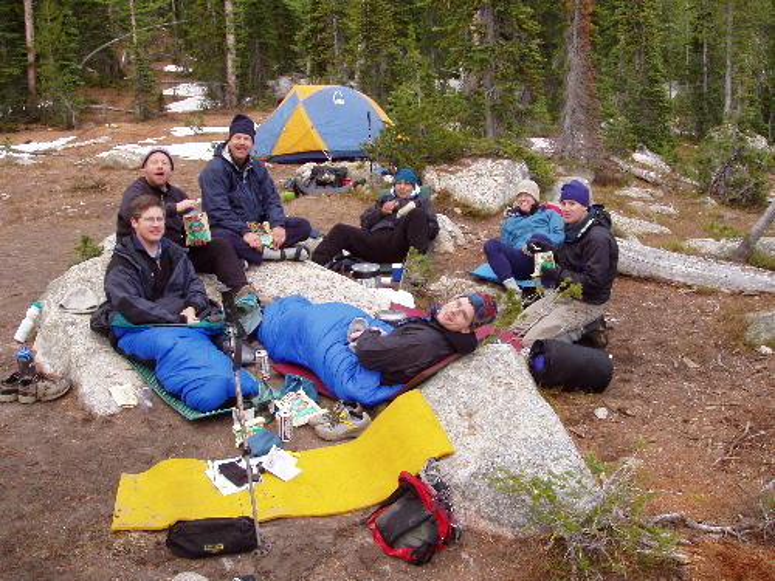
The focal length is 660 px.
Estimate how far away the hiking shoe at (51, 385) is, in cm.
466.4
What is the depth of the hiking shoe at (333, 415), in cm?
440.2
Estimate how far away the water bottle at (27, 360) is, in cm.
472.7
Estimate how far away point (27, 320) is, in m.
5.746
